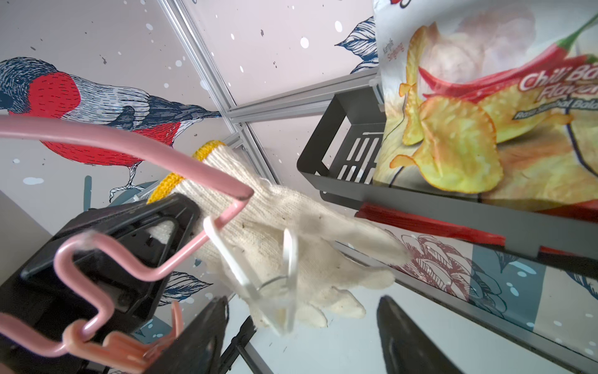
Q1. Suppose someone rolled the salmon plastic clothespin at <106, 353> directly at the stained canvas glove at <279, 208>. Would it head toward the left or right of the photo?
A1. right

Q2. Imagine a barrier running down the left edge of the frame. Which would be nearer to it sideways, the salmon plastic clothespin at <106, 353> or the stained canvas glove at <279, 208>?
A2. the salmon plastic clothespin

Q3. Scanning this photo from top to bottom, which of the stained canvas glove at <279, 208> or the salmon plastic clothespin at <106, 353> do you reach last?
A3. the salmon plastic clothespin

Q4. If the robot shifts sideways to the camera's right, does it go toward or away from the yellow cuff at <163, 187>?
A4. away from

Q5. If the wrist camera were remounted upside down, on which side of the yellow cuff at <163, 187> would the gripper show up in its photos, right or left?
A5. left

